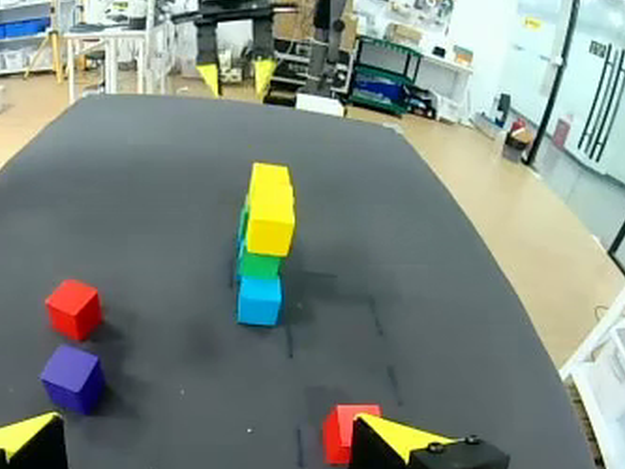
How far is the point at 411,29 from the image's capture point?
4173 millimetres

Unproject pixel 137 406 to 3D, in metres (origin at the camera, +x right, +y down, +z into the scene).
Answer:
(-0.110, 0.111, 0.221)

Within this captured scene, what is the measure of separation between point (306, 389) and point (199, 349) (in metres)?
0.084

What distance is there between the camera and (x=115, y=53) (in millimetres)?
2475

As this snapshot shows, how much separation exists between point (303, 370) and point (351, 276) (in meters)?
0.131

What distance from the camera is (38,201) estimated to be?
37.4 cm

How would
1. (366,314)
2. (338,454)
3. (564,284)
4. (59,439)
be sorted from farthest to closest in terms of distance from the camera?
(564,284), (366,314), (338,454), (59,439)

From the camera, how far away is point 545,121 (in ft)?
12.854

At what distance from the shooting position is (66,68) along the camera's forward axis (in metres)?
3.350

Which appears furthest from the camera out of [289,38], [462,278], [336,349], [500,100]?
[500,100]

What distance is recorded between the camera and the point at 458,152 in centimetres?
354.8

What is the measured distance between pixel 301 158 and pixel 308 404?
1.353 ft

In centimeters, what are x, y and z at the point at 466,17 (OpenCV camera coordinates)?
(204.1, -268.0, 414.5)

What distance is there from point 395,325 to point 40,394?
29.5cm

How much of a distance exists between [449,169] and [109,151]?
294.7 cm

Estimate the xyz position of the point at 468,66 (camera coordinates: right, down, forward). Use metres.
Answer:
(2.039, -2.106, 4.414)

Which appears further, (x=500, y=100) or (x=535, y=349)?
(x=500, y=100)

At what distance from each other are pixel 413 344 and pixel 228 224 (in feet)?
0.735

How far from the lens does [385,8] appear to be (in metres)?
4.024

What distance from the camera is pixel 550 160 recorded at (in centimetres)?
398.9

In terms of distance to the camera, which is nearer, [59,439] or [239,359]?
[59,439]

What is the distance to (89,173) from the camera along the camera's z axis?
1.453 ft

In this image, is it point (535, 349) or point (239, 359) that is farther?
point (535, 349)
